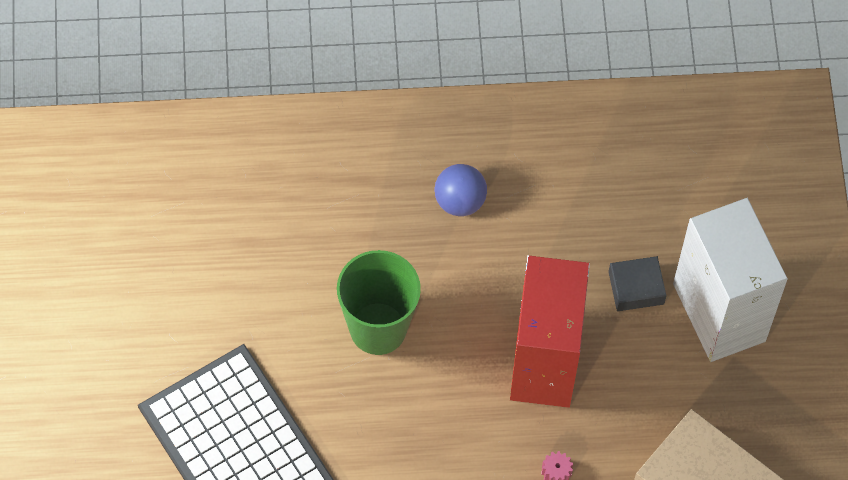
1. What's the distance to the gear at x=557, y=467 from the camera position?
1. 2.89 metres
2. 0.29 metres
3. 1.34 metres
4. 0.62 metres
1
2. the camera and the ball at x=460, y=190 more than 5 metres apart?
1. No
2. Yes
1
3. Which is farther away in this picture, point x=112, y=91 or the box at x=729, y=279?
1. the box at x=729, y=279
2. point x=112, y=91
2
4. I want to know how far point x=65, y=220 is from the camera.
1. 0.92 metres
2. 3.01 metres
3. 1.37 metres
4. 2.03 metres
2
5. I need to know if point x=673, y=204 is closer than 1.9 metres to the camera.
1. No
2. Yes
1
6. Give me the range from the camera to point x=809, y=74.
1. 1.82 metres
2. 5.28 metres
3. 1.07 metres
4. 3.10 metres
4
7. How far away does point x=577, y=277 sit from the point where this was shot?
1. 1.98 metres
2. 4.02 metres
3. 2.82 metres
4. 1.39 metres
3
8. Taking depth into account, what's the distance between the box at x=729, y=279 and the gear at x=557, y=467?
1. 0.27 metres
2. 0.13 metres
1
